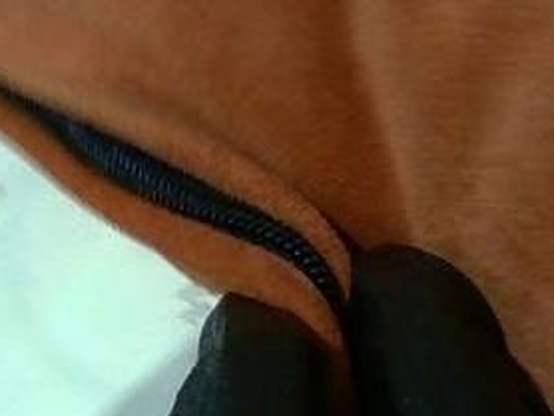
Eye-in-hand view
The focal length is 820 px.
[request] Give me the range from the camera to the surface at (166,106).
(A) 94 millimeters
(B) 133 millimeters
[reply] (A)
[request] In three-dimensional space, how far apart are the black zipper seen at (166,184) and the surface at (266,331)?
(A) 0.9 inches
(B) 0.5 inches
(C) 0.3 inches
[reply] (A)
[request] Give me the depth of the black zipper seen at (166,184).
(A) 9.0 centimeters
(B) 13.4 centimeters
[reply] (A)
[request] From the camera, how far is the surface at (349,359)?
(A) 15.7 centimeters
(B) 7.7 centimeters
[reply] (B)
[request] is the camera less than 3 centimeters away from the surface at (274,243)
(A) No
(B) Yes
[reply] (A)
